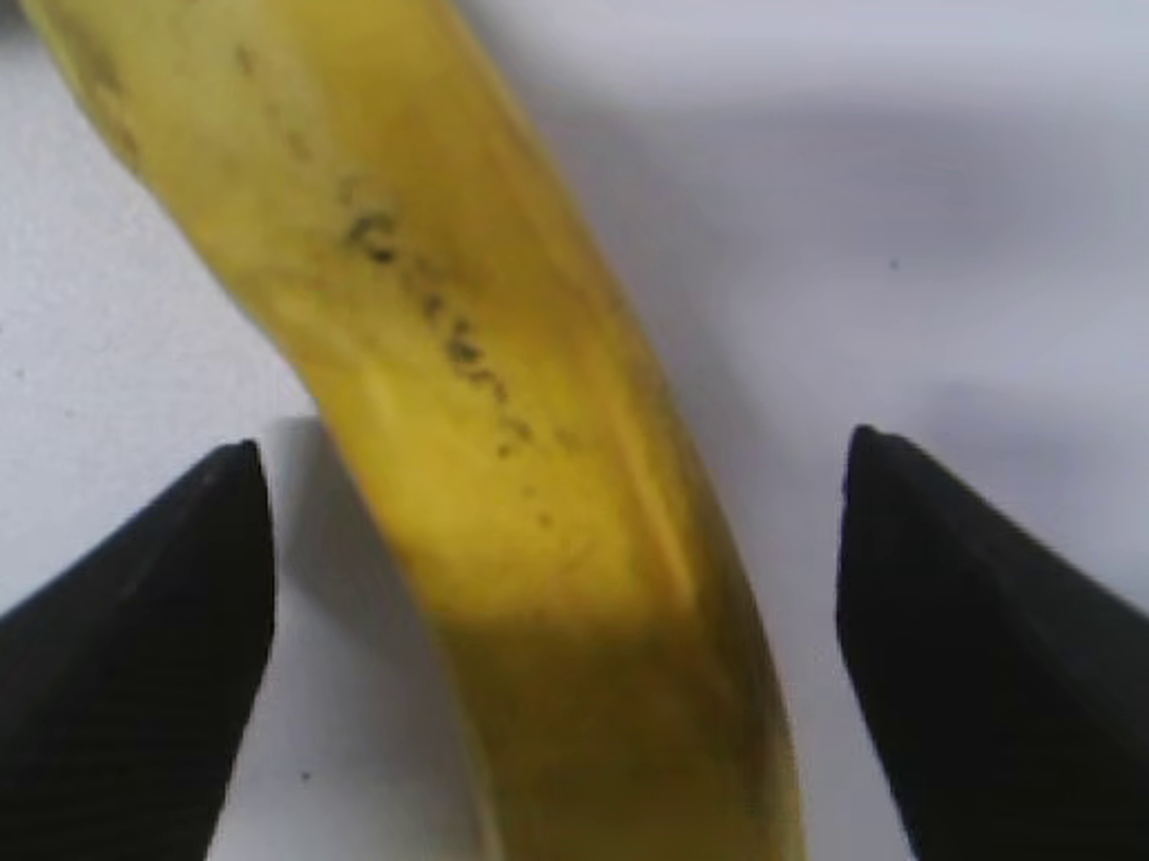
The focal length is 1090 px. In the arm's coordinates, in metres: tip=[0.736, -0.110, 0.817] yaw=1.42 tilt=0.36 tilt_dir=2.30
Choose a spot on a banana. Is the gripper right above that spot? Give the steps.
Banana: at (407, 235)
Going straight down, the gripper lands at: (559, 514)
Gap right in the picture ≈ -0.017 m
Gap up in the picture ≈ 0.033 m
Picture right, in the arm's axes = (cos(yaw), sin(yaw)) = (cos(1.42), sin(1.42)) = (0.150, 0.989)
Picture up, in the arm's axes = (-sin(yaw), cos(yaw)) = (-0.989, 0.150)
Move = gap right × picture right + gap up × picture up = -0.017 × (0.150, 0.989) + 0.033 × (-0.989, 0.150) = (-0.035, -0.012) m
Goal = tip + move = (0.736, -0.110) + (-0.035, -0.012) = (0.701, -0.122) m
Length of the move = √((-0.035)² + (-0.012)²) = 0.037 m
Lined up (within 0.02 m)? 0.037 ≥ 0.02, so no
